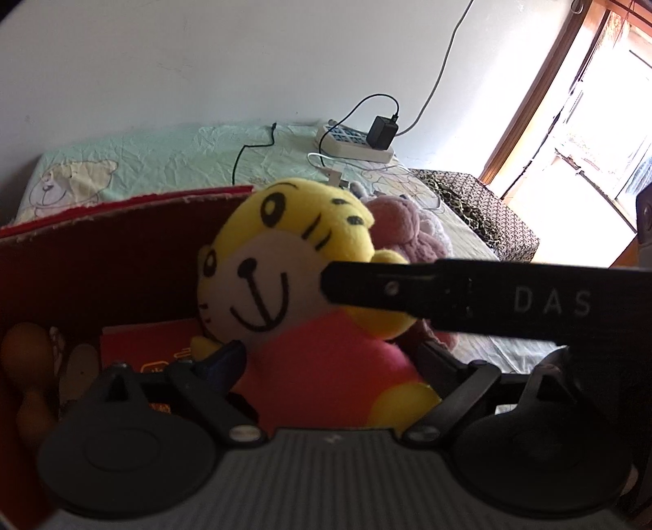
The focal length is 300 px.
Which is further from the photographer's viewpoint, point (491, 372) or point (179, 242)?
point (179, 242)

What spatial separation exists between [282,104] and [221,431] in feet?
2.138

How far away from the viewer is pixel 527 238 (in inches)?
40.25

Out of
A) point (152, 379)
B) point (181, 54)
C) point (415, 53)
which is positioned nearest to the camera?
point (152, 379)

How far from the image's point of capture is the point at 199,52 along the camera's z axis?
382 millimetres

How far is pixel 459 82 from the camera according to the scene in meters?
0.769

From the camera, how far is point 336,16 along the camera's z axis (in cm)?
45.0

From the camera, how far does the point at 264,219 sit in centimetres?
14.9

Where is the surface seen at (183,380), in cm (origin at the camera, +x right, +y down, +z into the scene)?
(-4.7, 3.2, 8.2)

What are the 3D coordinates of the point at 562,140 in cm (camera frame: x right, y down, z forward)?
(157.1, -94.1, 153.3)

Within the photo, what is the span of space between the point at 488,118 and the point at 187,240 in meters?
1.241

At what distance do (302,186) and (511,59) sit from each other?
1.177 m

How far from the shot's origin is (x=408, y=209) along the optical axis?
258 mm

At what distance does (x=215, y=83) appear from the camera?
0.450m

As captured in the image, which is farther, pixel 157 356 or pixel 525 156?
pixel 525 156

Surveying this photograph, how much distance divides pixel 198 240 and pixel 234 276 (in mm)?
60

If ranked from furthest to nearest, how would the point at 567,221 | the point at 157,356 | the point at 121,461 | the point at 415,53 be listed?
the point at 567,221 → the point at 415,53 → the point at 157,356 → the point at 121,461

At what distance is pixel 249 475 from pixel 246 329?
0.106m

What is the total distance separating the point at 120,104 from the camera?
36.3 centimetres

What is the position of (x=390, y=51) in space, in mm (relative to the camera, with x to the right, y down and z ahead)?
(128, -537, 580)

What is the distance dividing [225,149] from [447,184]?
2.666 ft

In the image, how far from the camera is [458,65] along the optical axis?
70.7 centimetres

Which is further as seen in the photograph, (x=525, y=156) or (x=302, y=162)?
(x=525, y=156)
